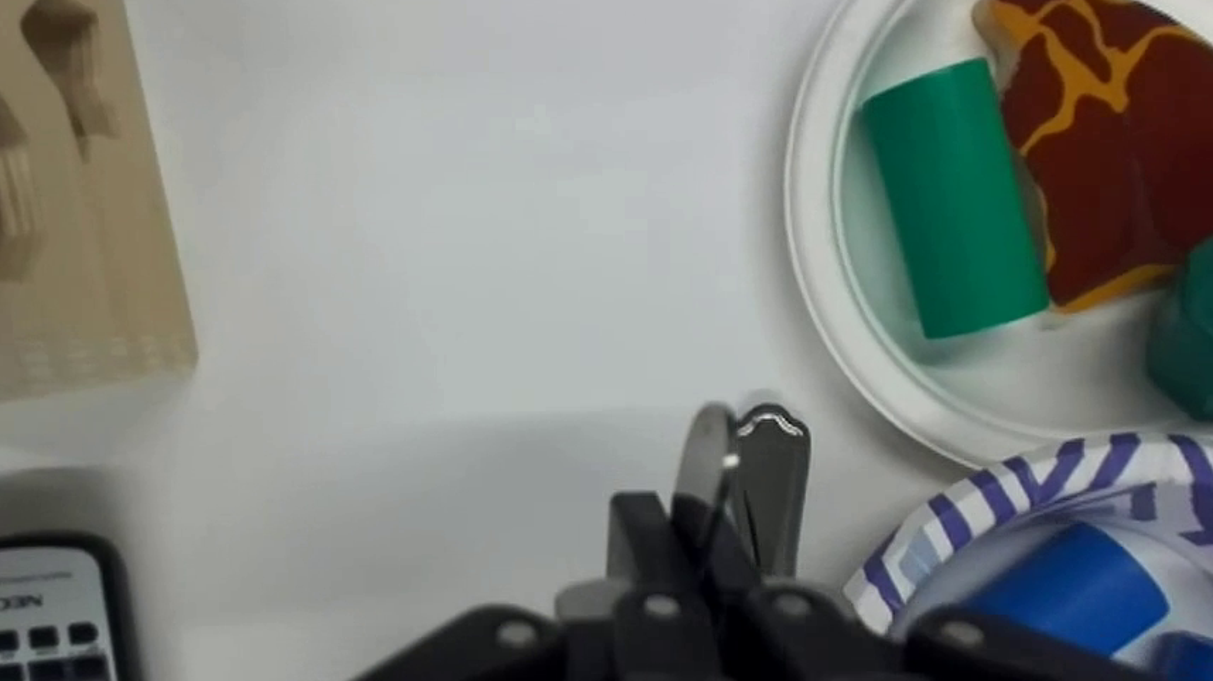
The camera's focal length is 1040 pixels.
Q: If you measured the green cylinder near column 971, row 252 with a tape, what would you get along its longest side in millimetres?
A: 60 mm
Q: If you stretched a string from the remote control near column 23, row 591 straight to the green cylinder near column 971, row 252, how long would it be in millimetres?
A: 243 mm
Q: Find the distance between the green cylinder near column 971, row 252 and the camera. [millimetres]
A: 241 mm
